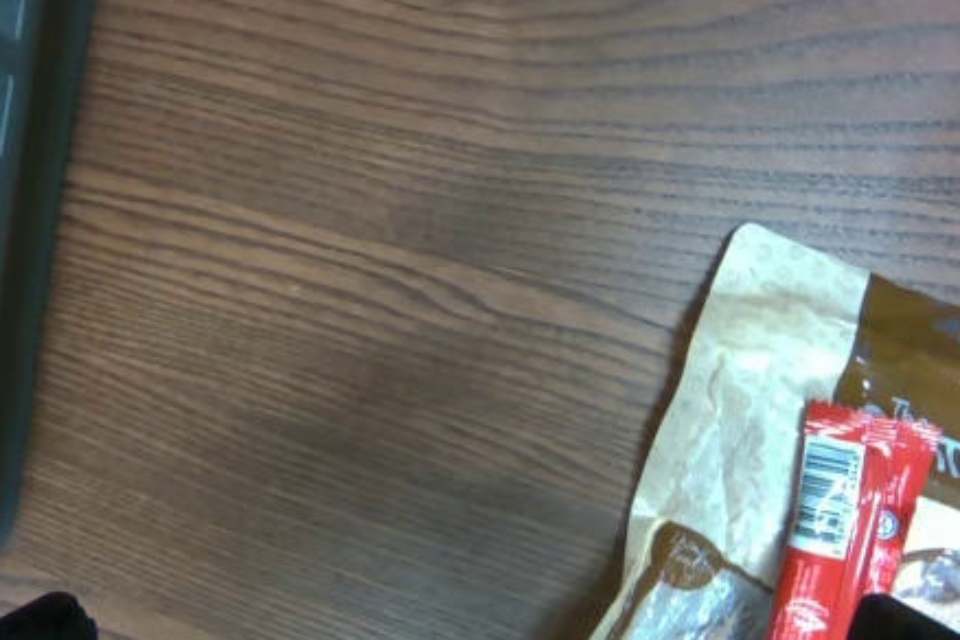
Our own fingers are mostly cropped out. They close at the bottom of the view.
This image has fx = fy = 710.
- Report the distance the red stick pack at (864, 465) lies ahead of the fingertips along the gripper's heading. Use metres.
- about 0.099 m
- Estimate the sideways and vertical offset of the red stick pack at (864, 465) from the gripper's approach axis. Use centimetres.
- 11.6 cm to the right and 3.7 cm down
